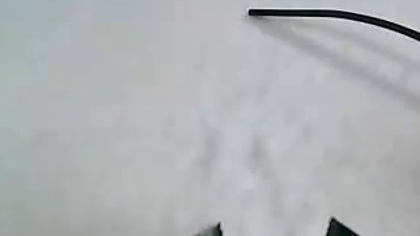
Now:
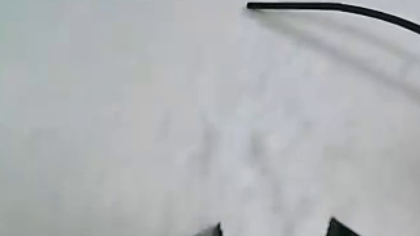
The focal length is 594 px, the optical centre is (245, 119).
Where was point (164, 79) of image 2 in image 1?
[166, 83]
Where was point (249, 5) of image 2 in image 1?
[250, 12]
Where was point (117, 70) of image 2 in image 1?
[119, 73]
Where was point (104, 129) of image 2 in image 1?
[106, 132]
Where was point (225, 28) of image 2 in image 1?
[227, 33]
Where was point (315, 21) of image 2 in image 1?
[316, 27]
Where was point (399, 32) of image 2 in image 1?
[399, 38]
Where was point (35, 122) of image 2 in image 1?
[38, 125]
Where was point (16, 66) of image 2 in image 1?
[19, 69]
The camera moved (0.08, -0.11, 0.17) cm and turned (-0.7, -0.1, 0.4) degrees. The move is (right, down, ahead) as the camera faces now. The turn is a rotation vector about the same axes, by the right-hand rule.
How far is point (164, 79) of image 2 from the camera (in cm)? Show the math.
Same point in image 1: (166, 83)
Lens distortion: small
Corrected for the turn = (166, 83) rotated by (0.7, 0.1, -0.4) degrees = (167, 76)
Shift in x = 167 − 164 = 3 px, too small to triangulate
Depth by eye ≈ 23.5 cm
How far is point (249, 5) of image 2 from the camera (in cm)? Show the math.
Same point in image 1: (250, 12)
Lens distortion: small
Corrected for the turn = (250, 12) rotated by (0.7, 0.1, -0.4) degrees = (250, 4)
Shift in x = 250 − 249 = 1 px, too small to triangulate
Depth by eye ≈ 24.5 cm
